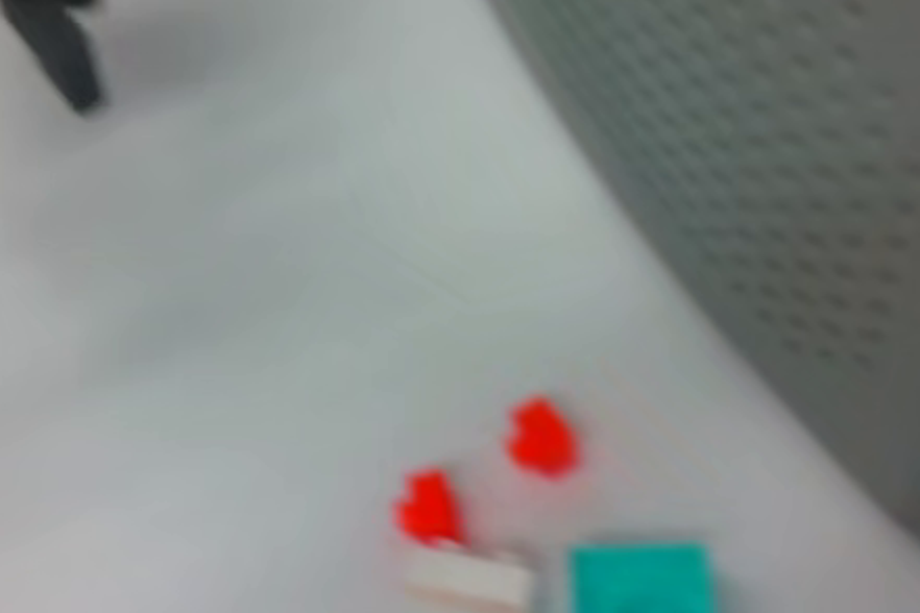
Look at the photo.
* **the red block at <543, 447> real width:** 1.7 cm
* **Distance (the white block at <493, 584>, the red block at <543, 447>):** 3.7 cm
